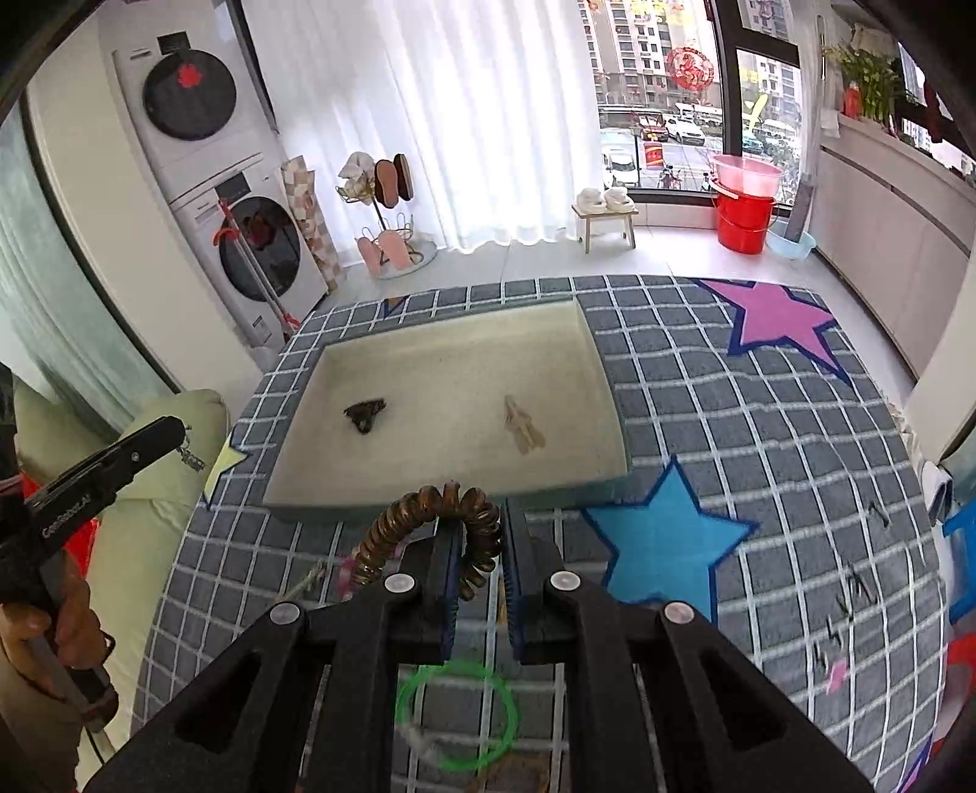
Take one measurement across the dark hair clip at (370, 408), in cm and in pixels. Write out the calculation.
Physical size: about 3.7 cm
Endpoints: (352, 424), (383, 399)
Apparent size = sqrt((383 - 352)^2 + (424 - 399)^2) = 40 px
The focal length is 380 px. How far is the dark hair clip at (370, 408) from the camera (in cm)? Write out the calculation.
Distance = focal length * physical size / apparent size = 380 * 3.7 / 40 = 35.1 cm
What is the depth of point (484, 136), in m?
1.361
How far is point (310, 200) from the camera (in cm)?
149.9
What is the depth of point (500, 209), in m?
1.655
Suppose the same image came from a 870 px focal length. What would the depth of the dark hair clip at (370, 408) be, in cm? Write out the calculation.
Distance = focal length * physical size / apparent size = 870 * 3.7 / 40 = 80.5 cm
